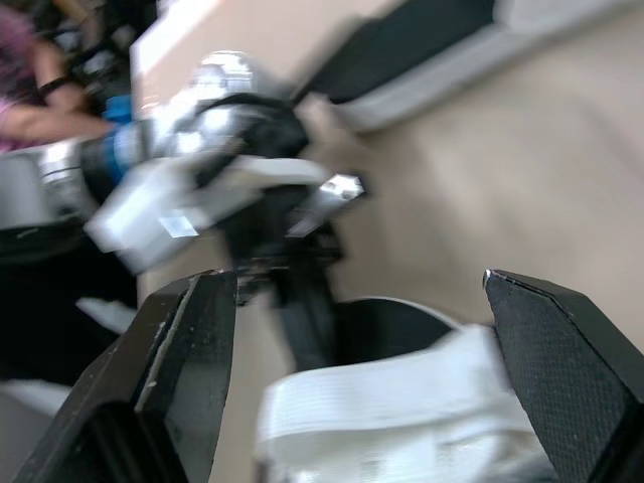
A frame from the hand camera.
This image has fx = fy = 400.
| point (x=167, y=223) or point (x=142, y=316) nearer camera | Point (x=142, y=316). |
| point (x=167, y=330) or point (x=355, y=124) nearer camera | Point (x=167, y=330). |
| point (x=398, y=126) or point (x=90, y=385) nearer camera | Point (x=90, y=385). |
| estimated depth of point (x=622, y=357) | 6.1 centimetres. |
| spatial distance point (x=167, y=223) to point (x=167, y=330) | 9.0 centimetres. |
